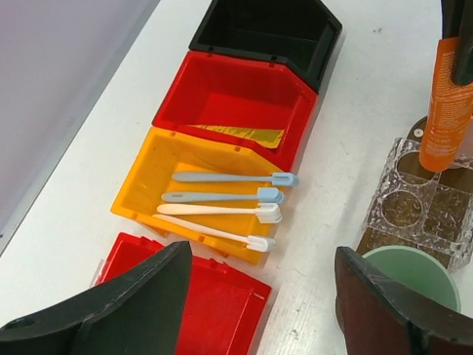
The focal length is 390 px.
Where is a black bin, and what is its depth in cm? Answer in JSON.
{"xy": [267, 24], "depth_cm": 58.1}
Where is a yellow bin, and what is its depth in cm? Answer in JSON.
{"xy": [144, 180], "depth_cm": 48.5}
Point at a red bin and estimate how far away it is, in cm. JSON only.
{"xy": [232, 93], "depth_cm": 56.2}
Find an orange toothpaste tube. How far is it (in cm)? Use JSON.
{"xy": [447, 107], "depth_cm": 25.5}
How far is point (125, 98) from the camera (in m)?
0.608
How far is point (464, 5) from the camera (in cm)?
17.9
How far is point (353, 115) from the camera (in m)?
0.527
